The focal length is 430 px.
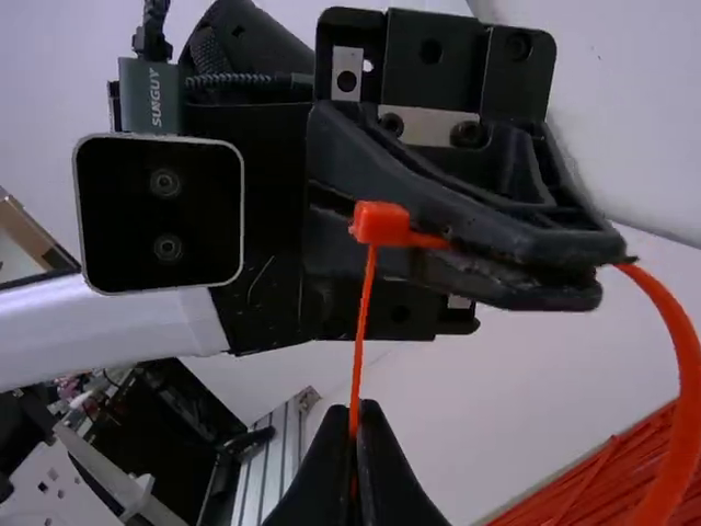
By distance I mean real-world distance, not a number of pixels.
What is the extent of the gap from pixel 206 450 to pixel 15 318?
2228 millimetres

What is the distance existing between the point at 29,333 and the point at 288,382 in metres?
0.65

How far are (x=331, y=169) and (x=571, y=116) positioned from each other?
72.3 centimetres

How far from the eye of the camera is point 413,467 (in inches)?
22.68

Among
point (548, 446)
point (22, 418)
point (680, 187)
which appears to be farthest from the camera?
point (680, 187)

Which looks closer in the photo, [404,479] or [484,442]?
[404,479]

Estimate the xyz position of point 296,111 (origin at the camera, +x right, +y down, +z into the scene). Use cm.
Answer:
(-1.8, -5.0, 13.6)

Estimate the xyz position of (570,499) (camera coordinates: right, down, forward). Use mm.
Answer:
(213, 226, 415)

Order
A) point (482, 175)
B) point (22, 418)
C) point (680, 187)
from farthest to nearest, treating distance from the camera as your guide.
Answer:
point (680, 187), point (22, 418), point (482, 175)

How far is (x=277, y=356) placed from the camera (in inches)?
32.48

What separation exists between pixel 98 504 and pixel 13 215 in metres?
2.68

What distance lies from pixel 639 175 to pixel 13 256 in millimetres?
3239

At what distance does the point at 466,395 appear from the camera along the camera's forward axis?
24.43 inches

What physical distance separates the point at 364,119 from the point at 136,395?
2160 mm

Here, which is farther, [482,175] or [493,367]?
[493,367]

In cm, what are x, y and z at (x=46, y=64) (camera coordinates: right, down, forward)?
(-45.7, -30.6, 63.7)

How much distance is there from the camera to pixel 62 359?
233 mm

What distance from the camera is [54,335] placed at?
8.94 inches

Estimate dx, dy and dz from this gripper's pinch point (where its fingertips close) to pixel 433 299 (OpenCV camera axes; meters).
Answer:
(0.027, -0.024, 0.053)

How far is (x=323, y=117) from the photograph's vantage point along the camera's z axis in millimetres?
105

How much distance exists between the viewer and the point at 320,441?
74 mm

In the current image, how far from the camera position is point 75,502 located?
1.026 ft

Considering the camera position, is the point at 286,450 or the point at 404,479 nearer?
the point at 404,479

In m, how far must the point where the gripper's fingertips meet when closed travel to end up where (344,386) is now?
0.77

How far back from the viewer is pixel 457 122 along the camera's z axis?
0.378ft

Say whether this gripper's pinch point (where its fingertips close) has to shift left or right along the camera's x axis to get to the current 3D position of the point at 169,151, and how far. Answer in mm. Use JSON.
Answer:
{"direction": "left", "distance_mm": 49}

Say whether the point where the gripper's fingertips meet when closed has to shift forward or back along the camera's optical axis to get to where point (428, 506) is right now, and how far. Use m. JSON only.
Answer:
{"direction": "back", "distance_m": 0.039}
